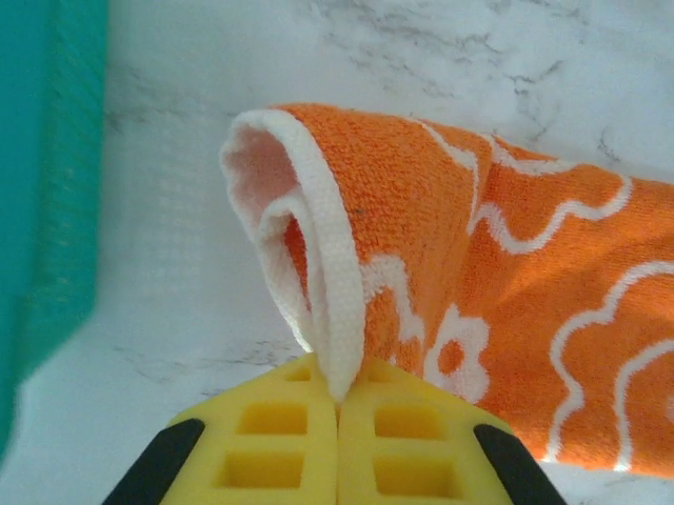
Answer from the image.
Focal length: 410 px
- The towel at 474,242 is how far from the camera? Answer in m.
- 0.191 m
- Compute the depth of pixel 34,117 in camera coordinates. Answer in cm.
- 9.9 cm
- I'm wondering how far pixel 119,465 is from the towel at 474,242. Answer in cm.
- 20.2 cm
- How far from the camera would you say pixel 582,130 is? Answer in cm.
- 21.0 cm
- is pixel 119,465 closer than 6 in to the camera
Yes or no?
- no
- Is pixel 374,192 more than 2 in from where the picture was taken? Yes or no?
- yes
